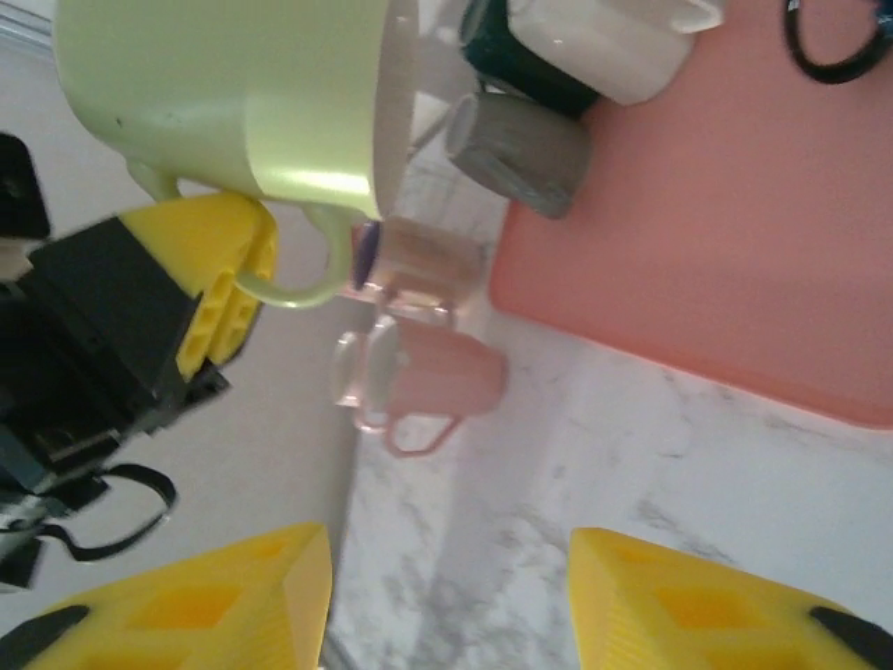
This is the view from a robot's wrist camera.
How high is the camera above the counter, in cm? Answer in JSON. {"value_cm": 27.0}
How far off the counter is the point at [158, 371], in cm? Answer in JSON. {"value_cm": 27.3}
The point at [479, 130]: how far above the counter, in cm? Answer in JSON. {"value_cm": 9.7}
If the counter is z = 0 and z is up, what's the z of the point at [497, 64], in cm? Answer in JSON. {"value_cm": 9.0}
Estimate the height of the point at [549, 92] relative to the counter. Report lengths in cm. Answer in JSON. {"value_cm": 4.1}
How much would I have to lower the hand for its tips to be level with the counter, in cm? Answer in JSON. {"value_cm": 22.2}
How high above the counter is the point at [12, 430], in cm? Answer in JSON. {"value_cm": 30.8}
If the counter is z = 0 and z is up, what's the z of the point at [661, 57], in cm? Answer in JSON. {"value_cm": 2.1}
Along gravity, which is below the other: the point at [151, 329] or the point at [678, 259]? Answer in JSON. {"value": "point at [678, 259]"}
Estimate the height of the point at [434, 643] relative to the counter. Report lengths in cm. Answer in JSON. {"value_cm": 0.0}
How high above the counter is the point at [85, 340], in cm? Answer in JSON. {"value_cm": 29.6}
